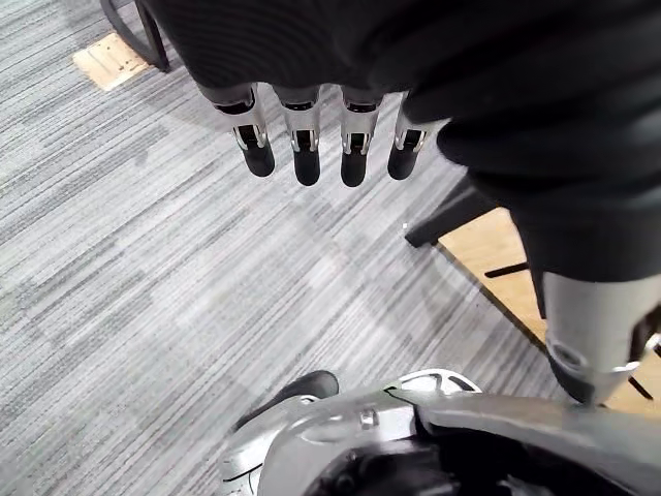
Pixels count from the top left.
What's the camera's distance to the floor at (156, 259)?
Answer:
around 0.568 m
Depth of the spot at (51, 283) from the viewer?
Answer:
around 0.533 m
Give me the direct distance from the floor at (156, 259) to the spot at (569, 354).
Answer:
around 0.619 m
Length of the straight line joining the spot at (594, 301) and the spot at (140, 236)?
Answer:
around 0.654 m
